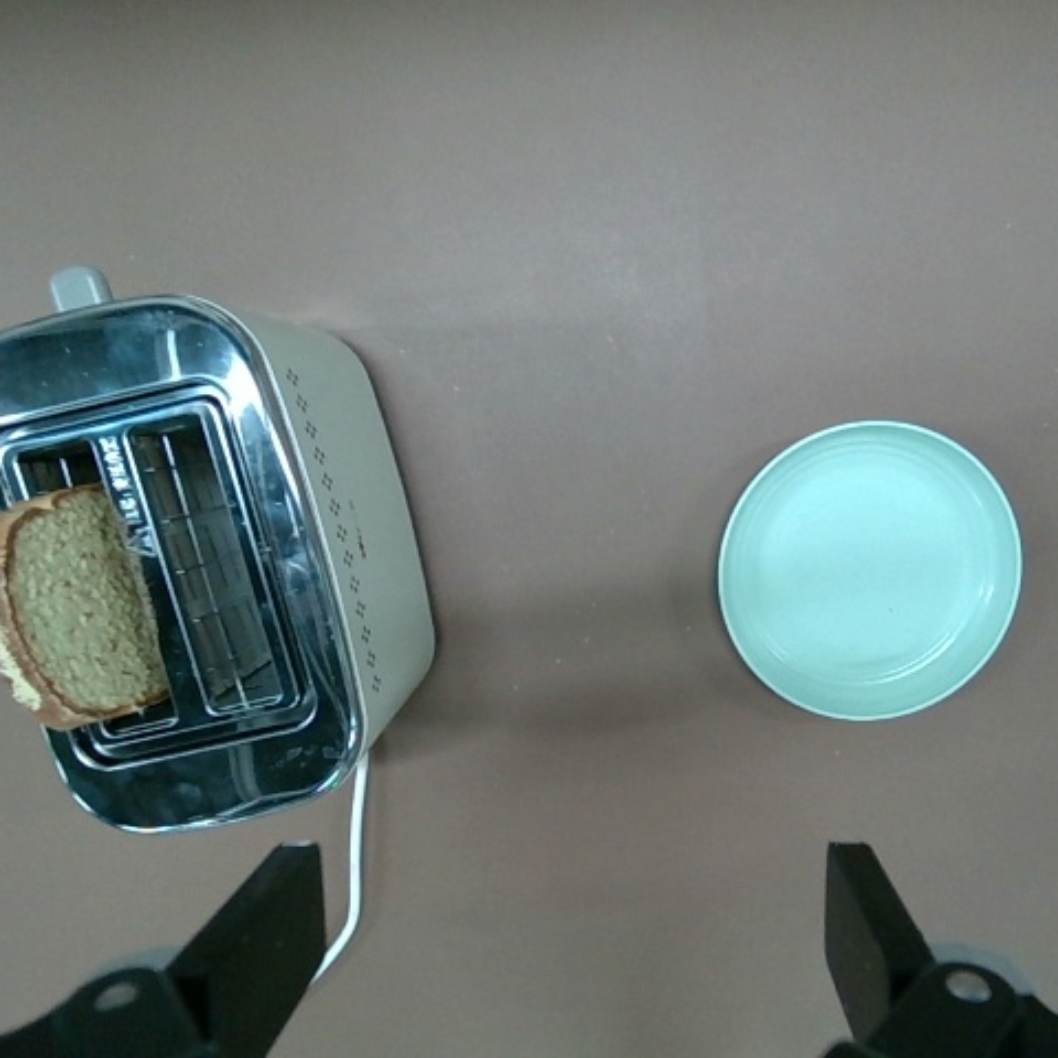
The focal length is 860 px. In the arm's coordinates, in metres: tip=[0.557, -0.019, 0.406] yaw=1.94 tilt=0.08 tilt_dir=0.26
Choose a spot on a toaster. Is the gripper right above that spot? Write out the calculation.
Toaster: at (230, 428)
Spot straight below the gripper: (621, 525)
Gap right in the image ≈ -0.171 m
Gap up in the image ≈ 0.077 m
Image right, in the arm's axes = (cos(yaw), sin(yaw)) = (cos(1.94), sin(1.94)) = (-0.361, 0.933)
Image up, in the arm's axes = (-sin(yaw), cos(yaw)) = (-0.933, -0.361)
Move = gap right × image right + gap up × image up = -0.171 × (-0.361, 0.933) + 0.077 × (-0.933, -0.361) = (-0.010, -0.187) m
Target = tip + move = (0.557, -0.019) + (-0.010, -0.187) = (0.547, -0.206) m
Distance to move = √((-0.010)² + (-0.187)²) = 0.187 m
Lined up (within 0.02 m)? 0.187 ≥ 0.02, so no
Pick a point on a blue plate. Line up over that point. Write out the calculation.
Blue plate: at (871, 545)
Spot straight below the gripper: (621, 525)
Gap right in the image ≈ 0.166 m
Gap up in the image ≈ -0.017 m
Image right, in the arm's axes = (cos(yaw), sin(yaw)) = (cos(1.94), sin(1.94)) = (-0.361, 0.933)
Image up, in the arm's axes = (-sin(yaw), cos(yaw)) = (-0.933, -0.361)
Move = gap right × image right + gap up × image up = 0.166 × (-0.361, 0.933) + (-0.017) × (-0.933, -0.361) = (-0.044, 0.161) m
Target = tip + move = (0.557, -0.019) + (-0.044, 0.161) = (0.513, 0.142) m
Distance to move = √((-0.044)² + 0.161²) = 0.167 m
Lined up before the move (within 0.02 m)? 0.167 ≥ 0.02, so no
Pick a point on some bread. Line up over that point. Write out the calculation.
Bread: at (58, 594)
Spot straight below the gripper: (621, 525)
Gap right in the image ≈ -0.243 m
Gap up in the image ≈ 0.007 m, after correcting for the viewing angle (in raw pixels, the point is below the landing spot)
Image right, in the arm's axes = (cos(yaw), sin(yaw)) = (cos(1.94), sin(1.94)) = (-0.361, 0.933)
Image up, in the arm's axes = (-sin(yaw), cos(yaw)) = (-0.933, -0.361)
Move = gap right × image right + gap up × image up = -0.243 × (-0.361, 0.933) + 0.007 × (-0.933, -0.361) = (0.081, -0.229) m
Target = tip + move = (0.557, -0.019) + (0.081, -0.229) = (0.638, -0.248) m
Distance to move = √(0.081² + (-0.229)²) = 0.243 m
Lined up before the move (within 0.02 m)? 0.243 ≥ 0.02, so no
